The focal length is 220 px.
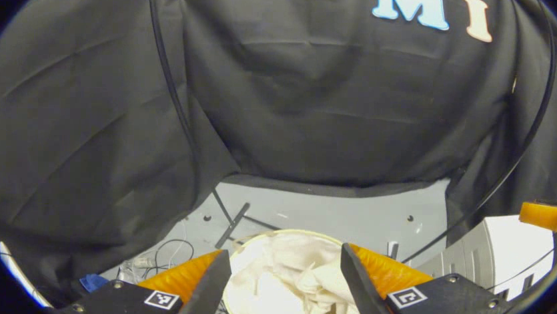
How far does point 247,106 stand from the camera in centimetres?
107.0

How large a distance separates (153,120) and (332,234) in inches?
44.47

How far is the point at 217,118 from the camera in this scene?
1.173m

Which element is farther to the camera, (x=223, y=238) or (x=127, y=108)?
(x=223, y=238)

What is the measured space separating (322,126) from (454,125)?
2.468ft

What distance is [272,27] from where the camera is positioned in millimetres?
758

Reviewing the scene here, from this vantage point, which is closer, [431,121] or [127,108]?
[127,108]

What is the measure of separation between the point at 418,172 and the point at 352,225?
0.584m

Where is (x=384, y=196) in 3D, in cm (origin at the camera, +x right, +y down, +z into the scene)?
(68.7, 29.4, 124.5)

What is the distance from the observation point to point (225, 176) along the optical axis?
1.364 metres

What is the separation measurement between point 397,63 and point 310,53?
0.384 m

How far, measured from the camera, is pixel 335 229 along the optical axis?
109.5cm

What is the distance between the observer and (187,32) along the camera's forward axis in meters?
0.830

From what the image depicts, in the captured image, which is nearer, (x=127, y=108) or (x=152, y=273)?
(x=127, y=108)

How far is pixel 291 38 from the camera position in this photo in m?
0.777

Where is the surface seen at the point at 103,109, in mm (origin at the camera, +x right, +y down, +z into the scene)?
(-722, -212, 635)

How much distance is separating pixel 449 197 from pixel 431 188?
0.185 m

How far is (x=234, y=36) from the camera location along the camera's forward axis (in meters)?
0.816

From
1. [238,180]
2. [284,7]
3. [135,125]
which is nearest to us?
[284,7]

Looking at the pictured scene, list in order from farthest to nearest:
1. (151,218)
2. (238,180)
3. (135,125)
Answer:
(238,180), (151,218), (135,125)

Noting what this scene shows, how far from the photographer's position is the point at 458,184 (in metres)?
1.140

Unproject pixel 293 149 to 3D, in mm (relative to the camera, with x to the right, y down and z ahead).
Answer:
(87, -45, 1202)

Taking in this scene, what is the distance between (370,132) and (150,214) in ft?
4.202
